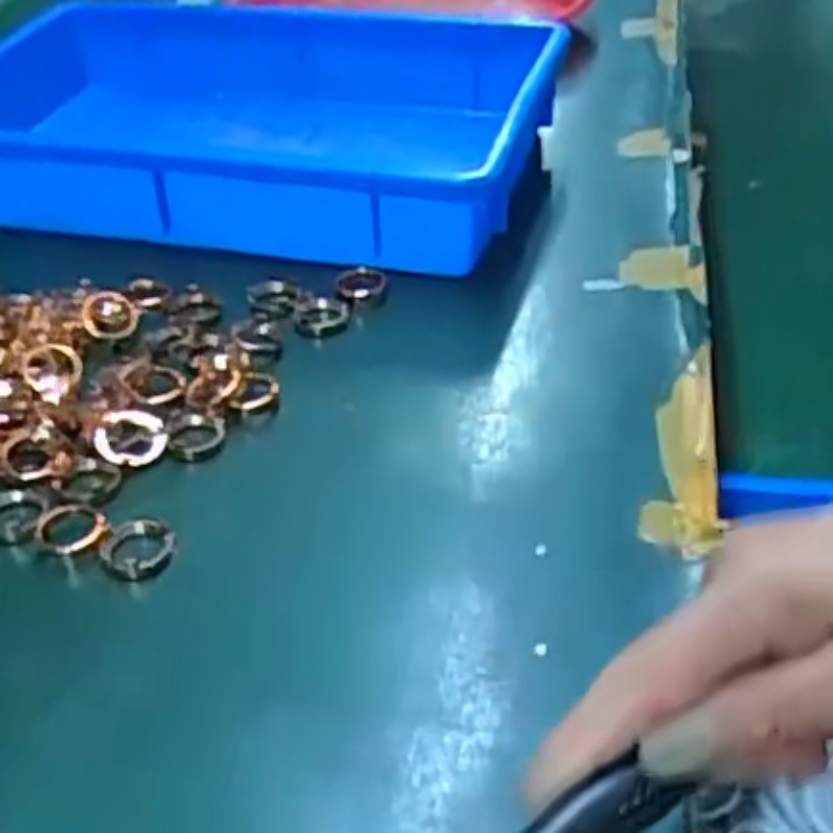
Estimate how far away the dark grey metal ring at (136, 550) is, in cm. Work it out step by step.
Endpoints: (98, 549), (175, 549)
True size ≈ 3.0 cm
Size in pixels = 175 − 98 = 77 px
Focal length ≈ 1130 px
Depth = focal length × true size ÷ size in pixels = 1130 × 3.0 ÷ 77 = 44.0 cm
